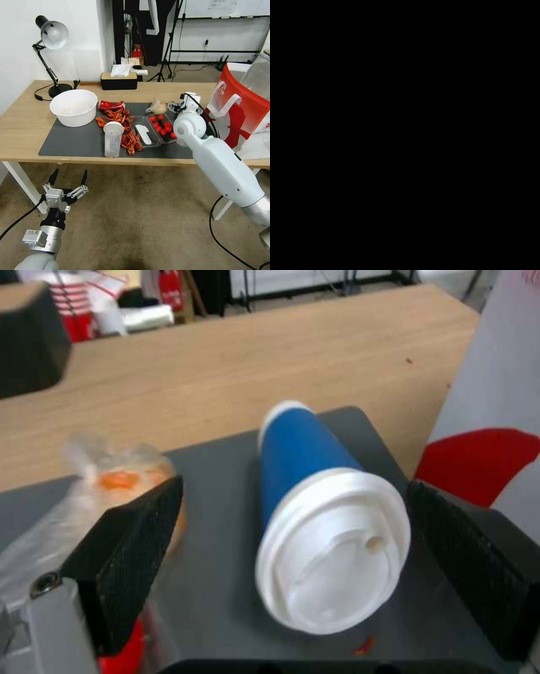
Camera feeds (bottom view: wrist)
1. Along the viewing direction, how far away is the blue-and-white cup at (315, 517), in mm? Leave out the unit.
133
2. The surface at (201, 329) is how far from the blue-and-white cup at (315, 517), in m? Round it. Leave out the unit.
0.40
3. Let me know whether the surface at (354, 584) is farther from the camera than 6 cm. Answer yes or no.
Yes
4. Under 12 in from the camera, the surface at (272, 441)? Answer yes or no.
Yes
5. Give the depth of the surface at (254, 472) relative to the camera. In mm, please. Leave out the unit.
269
